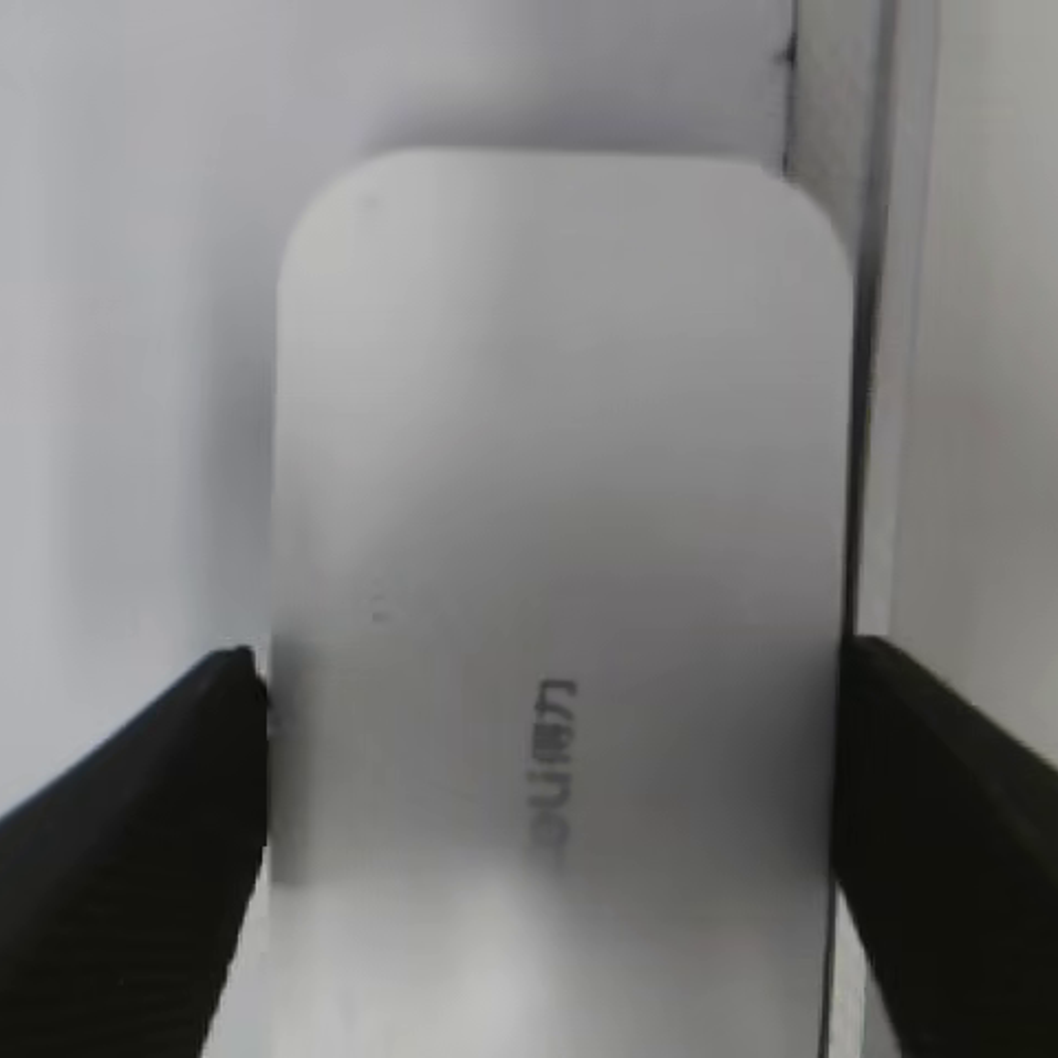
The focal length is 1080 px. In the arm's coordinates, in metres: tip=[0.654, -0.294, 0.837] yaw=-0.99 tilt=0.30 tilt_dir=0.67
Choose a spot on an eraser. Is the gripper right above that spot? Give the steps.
Eraser: at (558, 508)
Where the gripper would land: (543, 715)
Error right in the picture ~ 0.002 m
Error up in the picture ~ 0.025 m
Picture right, in the arm's axes = (cos(yaw), sin(yaw)) = (cos(-0.99), sin(-0.99)) = (0.549, -0.836)
Picture up, in the arm's axes = (-sin(yaw), cos(yaw)) = (0.836, 0.549)
Move = error right * picture right + error up * picture up = 0.002 * (0.549, -0.836) + 0.025 * (0.836, 0.549) = (0.022, 0.012) m
Goal = tip + move = (0.654, -0.294) + (0.022, 0.012) = (0.676, -0.282) m
Length of the move = sqrt(0.022**2 + 0.012**2) = 0.025 m
Lined up (within 0.02 m)? 0.025 >= 0.02, so no
